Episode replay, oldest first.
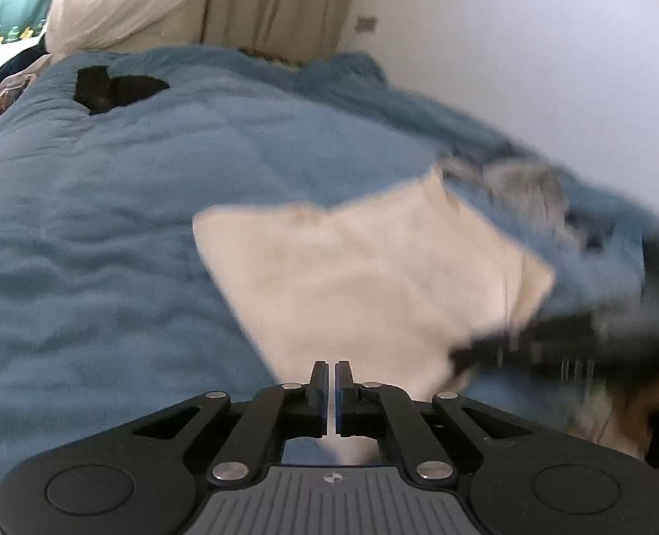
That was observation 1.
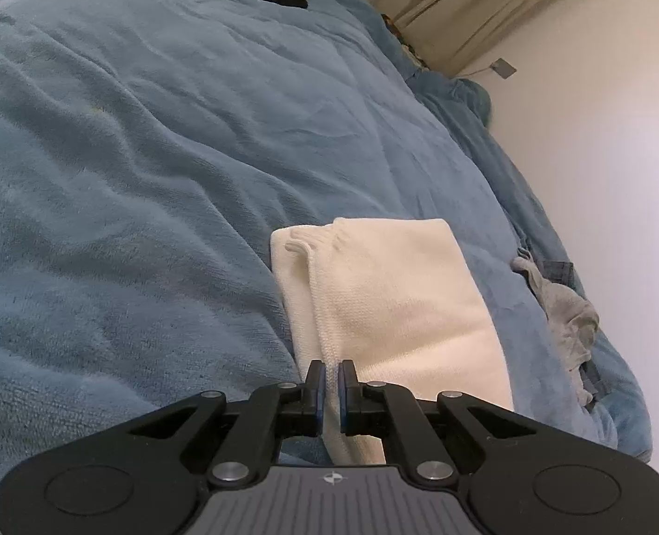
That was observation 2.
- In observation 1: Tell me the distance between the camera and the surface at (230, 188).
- around 37.5 cm
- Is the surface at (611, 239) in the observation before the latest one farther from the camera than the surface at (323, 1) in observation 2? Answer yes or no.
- no
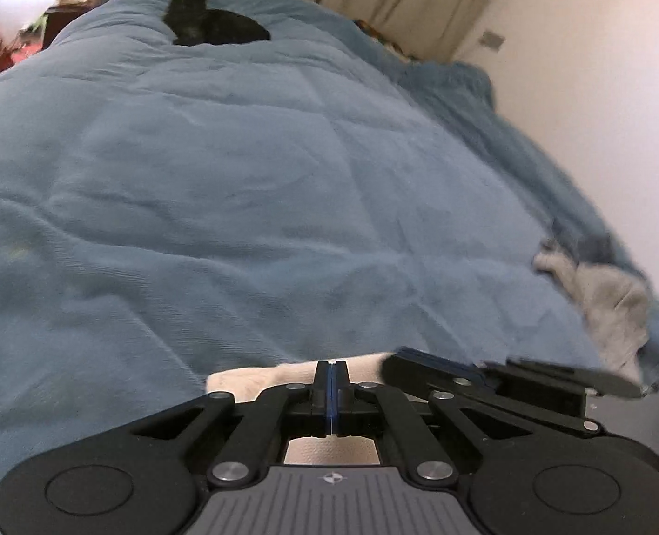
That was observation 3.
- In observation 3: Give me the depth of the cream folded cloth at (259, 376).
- around 15.7 cm
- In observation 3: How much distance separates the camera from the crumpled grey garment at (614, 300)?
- around 39.5 cm
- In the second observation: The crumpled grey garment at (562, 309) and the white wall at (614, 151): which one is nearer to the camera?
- the crumpled grey garment
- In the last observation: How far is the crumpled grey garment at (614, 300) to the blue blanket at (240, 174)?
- around 54.3 cm
